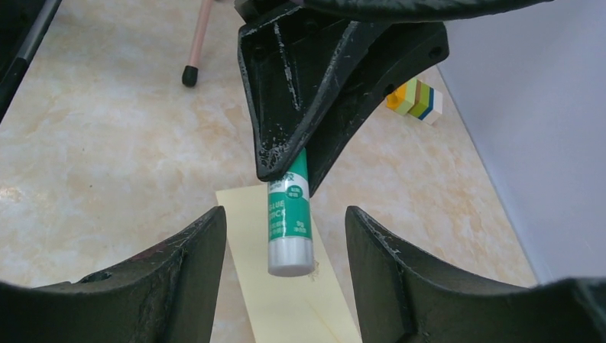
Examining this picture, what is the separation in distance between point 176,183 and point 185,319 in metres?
0.297

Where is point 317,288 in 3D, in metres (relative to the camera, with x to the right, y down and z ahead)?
(0.016, 0.128, 0.363)

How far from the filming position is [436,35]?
0.573ft

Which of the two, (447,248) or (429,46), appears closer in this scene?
(429,46)

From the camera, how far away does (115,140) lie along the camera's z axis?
364 mm

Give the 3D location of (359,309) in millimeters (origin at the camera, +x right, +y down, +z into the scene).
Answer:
(21, 51, 122)

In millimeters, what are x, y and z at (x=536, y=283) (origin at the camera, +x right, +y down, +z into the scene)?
(355, 171, 505)

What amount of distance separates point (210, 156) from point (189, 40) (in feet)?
0.700

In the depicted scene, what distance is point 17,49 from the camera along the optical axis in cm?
37.4

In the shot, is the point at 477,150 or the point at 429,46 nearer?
the point at 429,46

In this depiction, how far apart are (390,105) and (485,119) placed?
213 mm

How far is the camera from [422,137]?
1.930 feet

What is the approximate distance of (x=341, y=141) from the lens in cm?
17.1

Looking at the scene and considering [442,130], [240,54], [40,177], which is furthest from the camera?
[442,130]

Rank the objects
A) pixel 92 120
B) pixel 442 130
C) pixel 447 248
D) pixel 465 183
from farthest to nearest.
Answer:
1. pixel 442 130
2. pixel 465 183
3. pixel 447 248
4. pixel 92 120

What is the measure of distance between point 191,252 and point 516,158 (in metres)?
0.641

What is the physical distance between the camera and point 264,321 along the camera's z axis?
32.3 cm

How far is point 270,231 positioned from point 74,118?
1.104ft

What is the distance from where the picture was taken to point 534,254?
53.5 cm

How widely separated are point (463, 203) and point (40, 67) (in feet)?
2.010

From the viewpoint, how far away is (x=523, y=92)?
589 mm

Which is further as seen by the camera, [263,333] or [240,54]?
[263,333]

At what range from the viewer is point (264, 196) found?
39.8 centimetres
